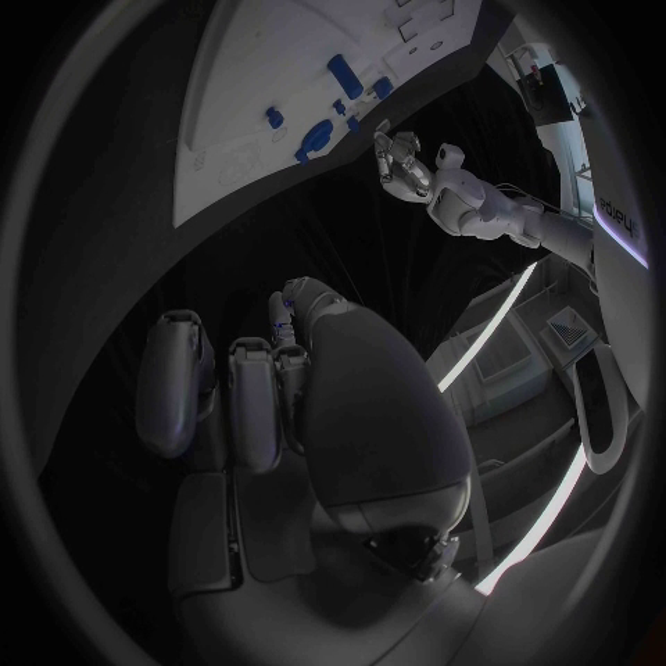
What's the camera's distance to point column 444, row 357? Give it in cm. 212.5 cm.
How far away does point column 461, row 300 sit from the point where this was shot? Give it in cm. 114.3 cm.
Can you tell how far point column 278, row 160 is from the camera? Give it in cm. 25.4 cm.
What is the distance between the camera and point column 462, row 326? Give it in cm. 224.7 cm.
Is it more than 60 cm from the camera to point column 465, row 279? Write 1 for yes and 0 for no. 1
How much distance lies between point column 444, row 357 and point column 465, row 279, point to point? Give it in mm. 1315 mm.
